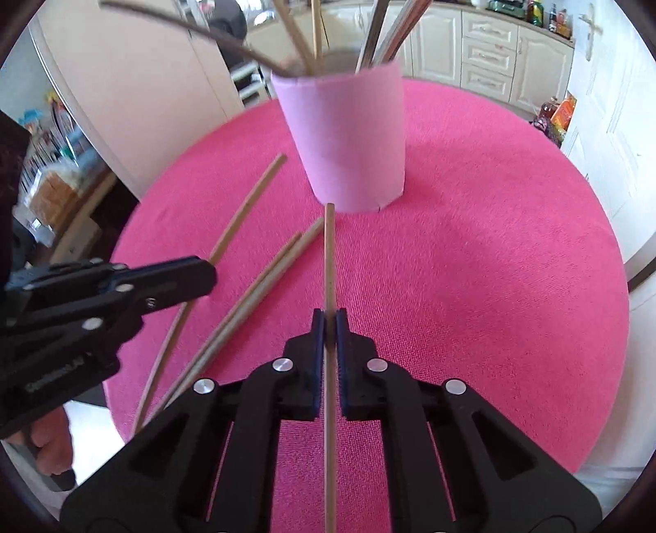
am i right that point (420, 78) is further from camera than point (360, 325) Yes
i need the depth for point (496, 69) About 111.2 cm
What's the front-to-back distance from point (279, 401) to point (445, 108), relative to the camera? About 19.1 cm
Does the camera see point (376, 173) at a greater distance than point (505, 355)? Yes
